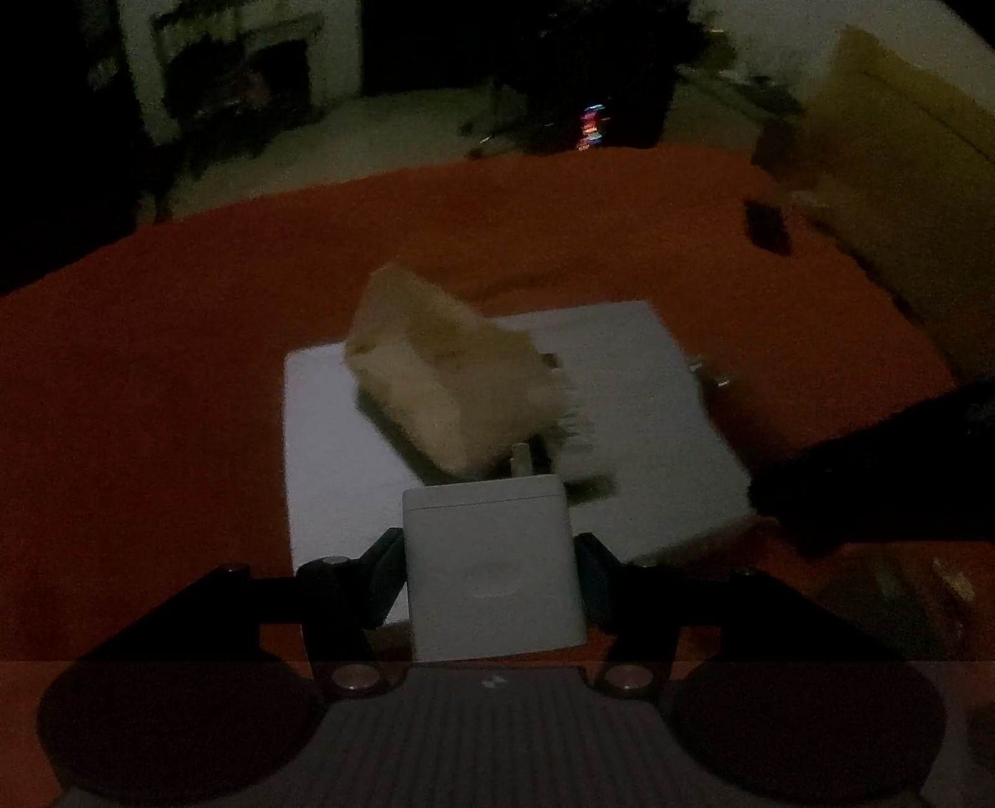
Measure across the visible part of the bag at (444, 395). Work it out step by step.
Physical size ≈ 9.3 cm
Edges: (417, 449), (486, 317)
Size in pixels = √((486 − 417)² + (449 − 317)²) = 149 px
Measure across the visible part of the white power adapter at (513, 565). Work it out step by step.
Physical size ≈ 5.1 cm
Edges: (407, 579), (575, 557)
Size in pixels = √((575 − 407)² + (579 − 557)²) = 169 px
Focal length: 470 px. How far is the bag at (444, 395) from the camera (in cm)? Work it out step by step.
Distance from the camera = focal length × physical size ÷ size in pixels = 470 × 9.3 ÷ 149 = 29.3 cm
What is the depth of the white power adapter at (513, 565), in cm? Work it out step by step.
Distance from the camera = focal length × physical size ÷ size in pixels = 470 × 5.1 ÷ 169 = 14.2 cm
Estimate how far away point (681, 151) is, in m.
0.798
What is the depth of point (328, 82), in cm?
218.3
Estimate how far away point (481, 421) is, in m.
0.277
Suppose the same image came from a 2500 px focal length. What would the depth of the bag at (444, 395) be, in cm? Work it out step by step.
Distance from the camera = focal length × physical size ÷ size in pixels = 2500 × 9.3 ÷ 149 = 156.0 cm
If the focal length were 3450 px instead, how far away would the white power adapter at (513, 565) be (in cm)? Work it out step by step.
Distance from the camera = focal length × physical size ÷ size in pixels = 3450 × 5.1 ÷ 169 = 104.1 cm
